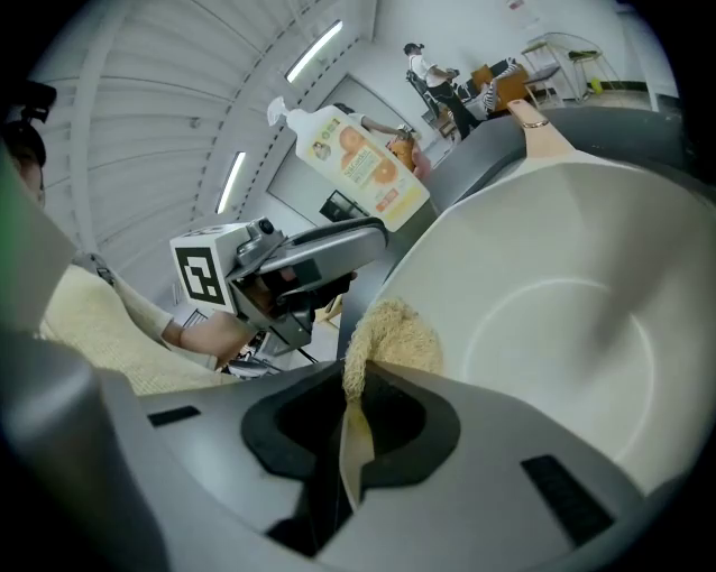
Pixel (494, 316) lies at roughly 14 cm from the camera.
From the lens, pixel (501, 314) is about 13 cm away.
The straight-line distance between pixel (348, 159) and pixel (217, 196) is 376 cm.
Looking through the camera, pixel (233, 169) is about 199 cm away.
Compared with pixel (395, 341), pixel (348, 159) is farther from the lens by 10 cm.
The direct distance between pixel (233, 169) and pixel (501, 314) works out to 337 cm.
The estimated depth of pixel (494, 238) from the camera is 14 cm.
